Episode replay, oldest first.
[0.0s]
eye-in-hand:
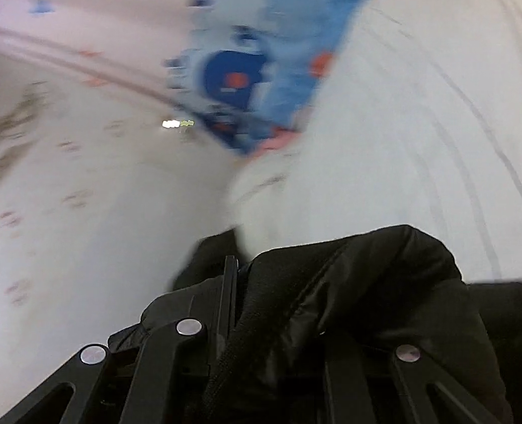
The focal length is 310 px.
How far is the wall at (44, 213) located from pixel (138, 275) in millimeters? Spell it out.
Five hundred forty millimetres.
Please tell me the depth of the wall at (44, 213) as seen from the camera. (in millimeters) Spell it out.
One thousand one hundred sixty-nine millimetres.
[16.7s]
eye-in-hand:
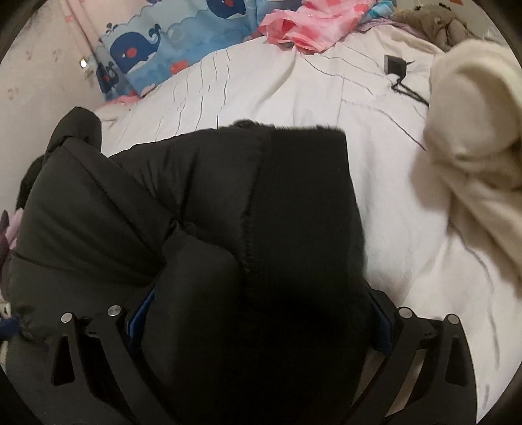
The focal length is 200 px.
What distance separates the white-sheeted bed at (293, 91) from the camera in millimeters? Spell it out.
Three hundred fifty-two millimetres.
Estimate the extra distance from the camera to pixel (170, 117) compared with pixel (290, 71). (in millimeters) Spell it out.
One hundred fifty-three millimetres.
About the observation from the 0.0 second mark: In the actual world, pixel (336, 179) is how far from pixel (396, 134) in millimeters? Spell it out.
Two hundred eighteen millimetres.
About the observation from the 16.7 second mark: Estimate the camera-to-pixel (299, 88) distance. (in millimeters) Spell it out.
Three hundred fifty-four millimetres.
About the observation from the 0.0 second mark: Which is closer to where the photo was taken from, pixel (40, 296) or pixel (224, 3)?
Pixel (224, 3).
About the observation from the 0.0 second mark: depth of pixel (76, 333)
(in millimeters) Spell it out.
One thousand six millimetres.
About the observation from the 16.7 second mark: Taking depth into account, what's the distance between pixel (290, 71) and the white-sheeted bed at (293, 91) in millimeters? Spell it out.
One hundred twenty millimetres.
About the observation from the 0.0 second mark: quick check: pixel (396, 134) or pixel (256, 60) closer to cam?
Pixel (396, 134).
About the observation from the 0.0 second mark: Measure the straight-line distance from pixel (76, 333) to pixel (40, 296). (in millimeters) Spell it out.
Two hundred twenty-three millimetres.
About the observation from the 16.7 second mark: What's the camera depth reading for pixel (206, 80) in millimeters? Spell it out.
Five hundred seventy-three millimetres.
